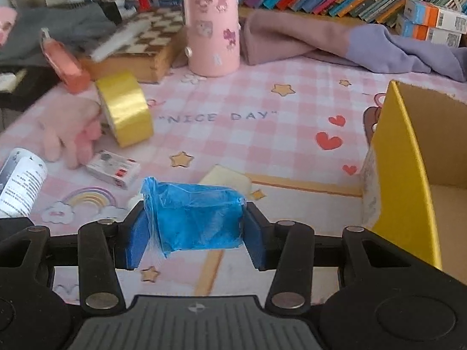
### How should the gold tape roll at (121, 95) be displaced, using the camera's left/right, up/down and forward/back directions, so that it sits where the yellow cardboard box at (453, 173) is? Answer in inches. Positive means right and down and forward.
(14.2, 3.4, -3.2)

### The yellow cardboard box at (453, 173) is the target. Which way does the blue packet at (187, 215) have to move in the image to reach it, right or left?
right

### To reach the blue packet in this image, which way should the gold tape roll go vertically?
down

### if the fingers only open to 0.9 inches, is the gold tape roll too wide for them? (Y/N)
Y

